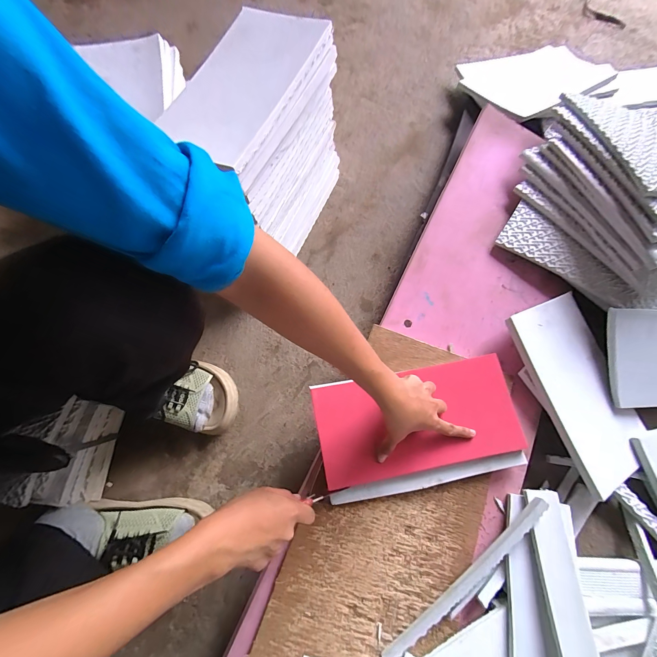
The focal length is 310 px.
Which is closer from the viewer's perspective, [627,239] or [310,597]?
[310,597]

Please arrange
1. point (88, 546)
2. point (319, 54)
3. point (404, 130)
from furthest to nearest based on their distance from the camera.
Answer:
1. point (404, 130)
2. point (319, 54)
3. point (88, 546)

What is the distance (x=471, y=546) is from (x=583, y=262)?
473mm

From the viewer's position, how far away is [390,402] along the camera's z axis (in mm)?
321

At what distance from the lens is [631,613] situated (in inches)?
15.34

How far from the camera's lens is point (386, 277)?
603 mm

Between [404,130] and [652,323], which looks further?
[404,130]

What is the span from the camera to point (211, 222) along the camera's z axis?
7.14 inches

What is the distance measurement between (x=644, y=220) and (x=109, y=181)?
650 mm

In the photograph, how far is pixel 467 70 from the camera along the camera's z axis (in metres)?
0.773

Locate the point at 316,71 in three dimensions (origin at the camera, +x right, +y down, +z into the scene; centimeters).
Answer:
(-1.7, -35.7, 42.7)

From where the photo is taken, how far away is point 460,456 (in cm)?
41.3

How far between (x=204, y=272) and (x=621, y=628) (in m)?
0.627

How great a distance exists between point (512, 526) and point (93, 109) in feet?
1.794

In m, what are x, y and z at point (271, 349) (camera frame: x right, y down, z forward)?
(-0.104, 0.039, 0.559)

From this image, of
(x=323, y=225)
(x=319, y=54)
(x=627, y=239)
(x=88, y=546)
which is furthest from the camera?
(x=323, y=225)

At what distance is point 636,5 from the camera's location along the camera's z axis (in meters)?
0.883

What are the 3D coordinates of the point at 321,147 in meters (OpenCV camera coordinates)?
(-0.013, -0.319, 0.541)

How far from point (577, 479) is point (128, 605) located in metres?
0.568

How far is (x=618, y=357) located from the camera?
0.482m

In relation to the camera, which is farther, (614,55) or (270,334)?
(614,55)

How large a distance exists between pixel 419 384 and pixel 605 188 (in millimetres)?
444

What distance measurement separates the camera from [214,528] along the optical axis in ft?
0.899
